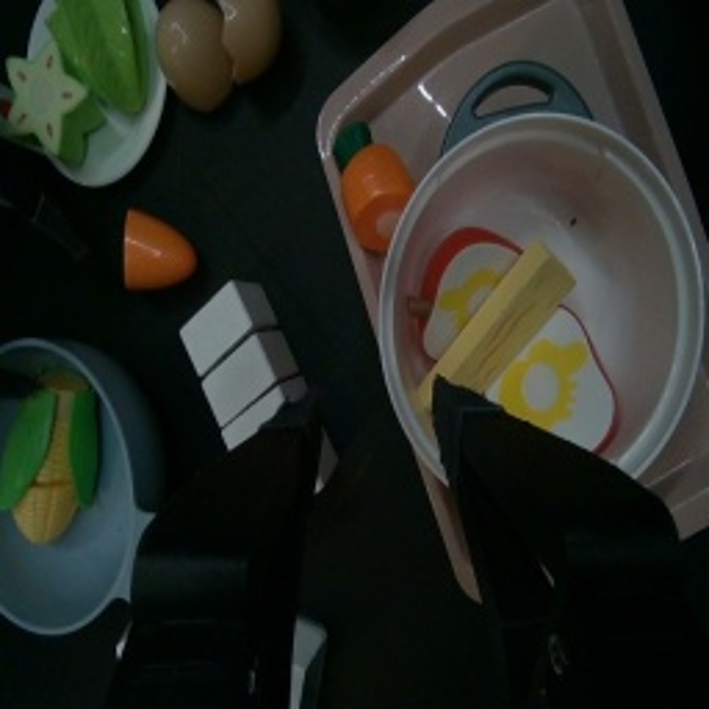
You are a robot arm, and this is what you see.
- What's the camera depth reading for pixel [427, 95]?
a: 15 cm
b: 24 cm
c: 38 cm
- b
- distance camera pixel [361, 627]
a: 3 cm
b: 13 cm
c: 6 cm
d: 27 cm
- d
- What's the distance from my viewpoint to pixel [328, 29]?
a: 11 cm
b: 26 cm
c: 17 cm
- b
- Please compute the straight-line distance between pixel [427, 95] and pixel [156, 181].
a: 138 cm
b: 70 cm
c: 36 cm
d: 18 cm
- d
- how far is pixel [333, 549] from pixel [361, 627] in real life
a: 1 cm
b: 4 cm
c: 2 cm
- b
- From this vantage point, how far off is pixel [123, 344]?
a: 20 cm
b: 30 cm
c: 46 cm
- b
